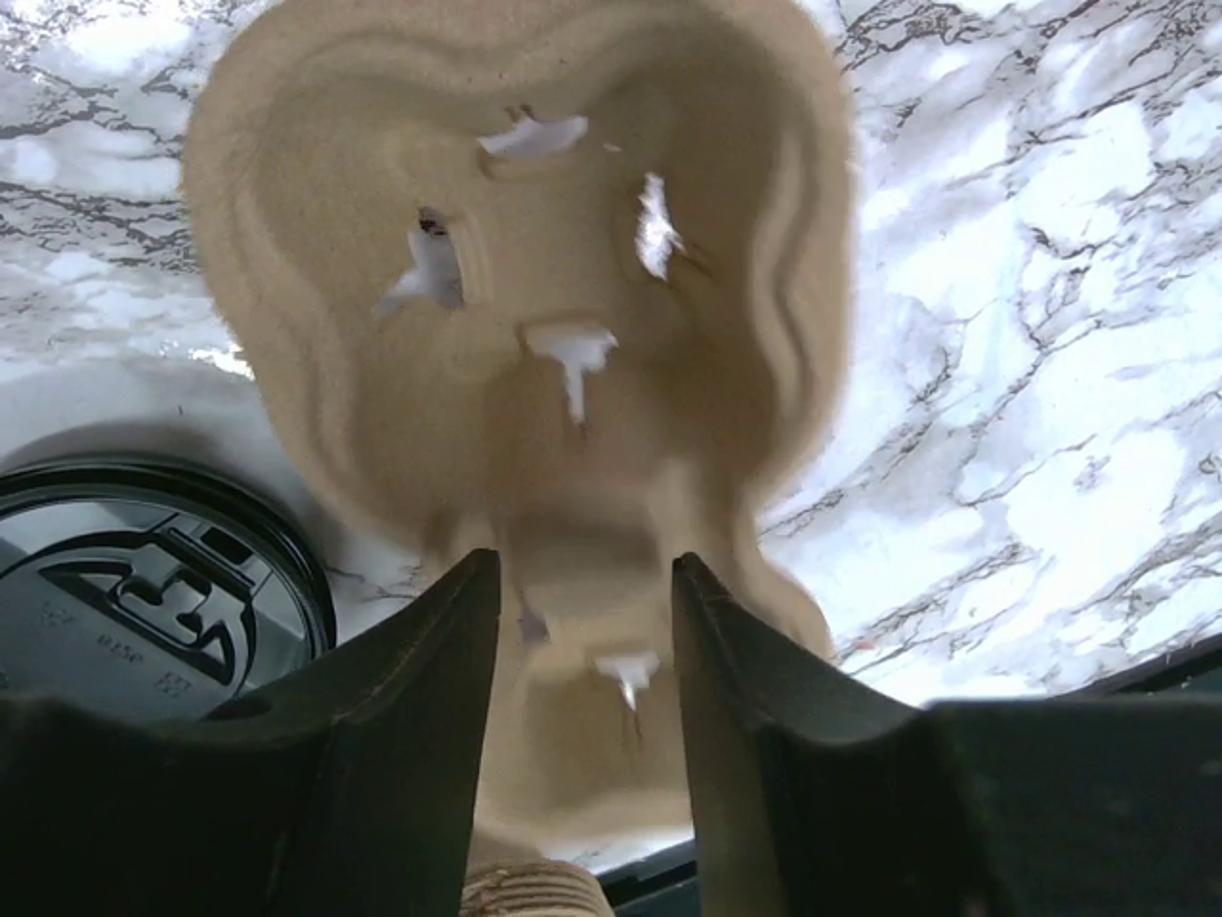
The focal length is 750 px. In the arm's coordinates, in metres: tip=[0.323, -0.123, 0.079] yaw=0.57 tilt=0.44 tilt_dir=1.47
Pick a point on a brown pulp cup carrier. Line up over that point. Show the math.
Brown pulp cup carrier: at (493, 469)
Going straight down, the gripper lands at: (584, 561)
Gap right in the picture: about -0.014 m
Gap up in the picture: about 0.012 m
Picture right, in the arm's axes = (cos(yaw), sin(yaw)) = (cos(0.57), sin(0.57)) = (0.842, 0.540)
Picture up, in the arm's axes = (-sin(yaw), cos(yaw)) = (-0.540, 0.842)
Move = gap right * picture right + gap up * picture up = -0.014 * (0.842, 0.540) + 0.012 * (-0.540, 0.842) = (-0.018, 0.003) m
Goal = tip + move = (0.323, -0.123) + (-0.018, 0.003) = (0.305, -0.120) m
Length of the move = sqrt((-0.018)^2 + 0.003^2) = 0.018 m
Lined up to begin with (within 0.02 m)? 0.018 < 0.02, so yes
